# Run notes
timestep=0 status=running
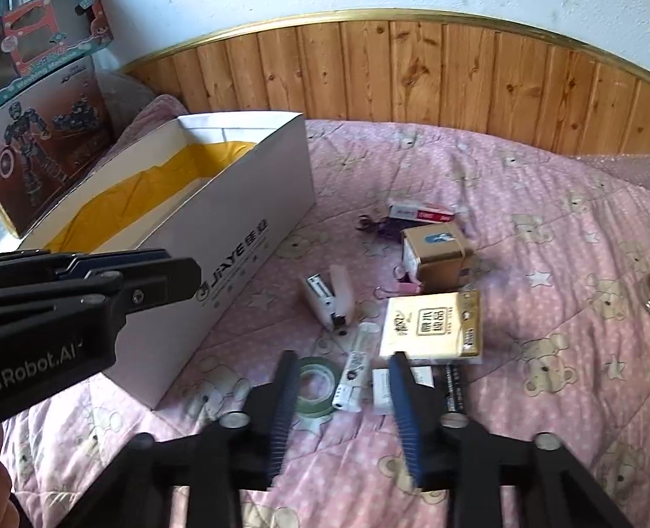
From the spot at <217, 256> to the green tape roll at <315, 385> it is 0.132 m.
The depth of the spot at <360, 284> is 0.301 m.
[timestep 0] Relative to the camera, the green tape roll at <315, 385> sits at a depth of 0.234 m.
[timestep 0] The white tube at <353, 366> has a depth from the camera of 0.222 m.
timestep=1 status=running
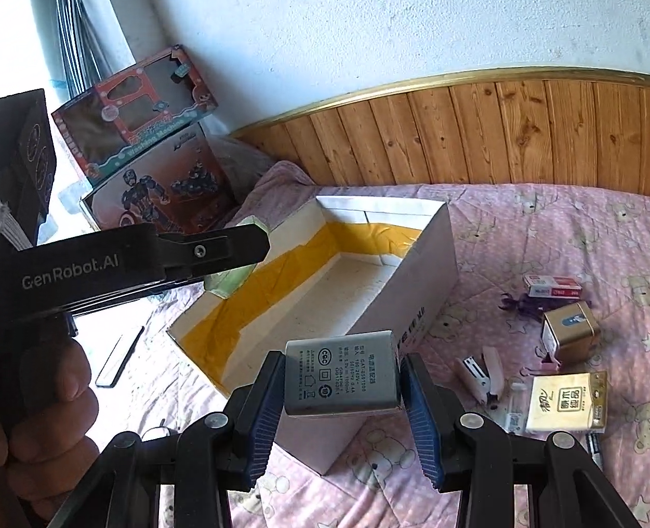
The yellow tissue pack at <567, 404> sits 0.193 m from the camera.
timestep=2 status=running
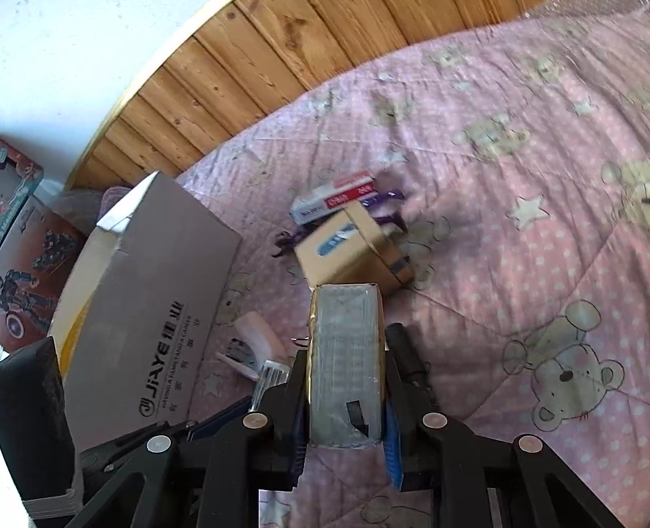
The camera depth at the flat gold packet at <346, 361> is 0.093 m.
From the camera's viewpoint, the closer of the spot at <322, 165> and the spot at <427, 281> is the spot at <427, 281>.
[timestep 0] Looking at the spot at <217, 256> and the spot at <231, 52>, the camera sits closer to the spot at <217, 256>.
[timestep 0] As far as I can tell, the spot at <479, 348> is 0.193 m from the camera.
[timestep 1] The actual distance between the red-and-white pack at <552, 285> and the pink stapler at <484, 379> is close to 0.142 m.
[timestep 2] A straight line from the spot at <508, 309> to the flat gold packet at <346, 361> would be 0.110 m long.
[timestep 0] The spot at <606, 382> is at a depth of 0.181 m.
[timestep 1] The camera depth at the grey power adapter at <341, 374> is 0.111 m.
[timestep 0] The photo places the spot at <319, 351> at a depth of 0.254 m.
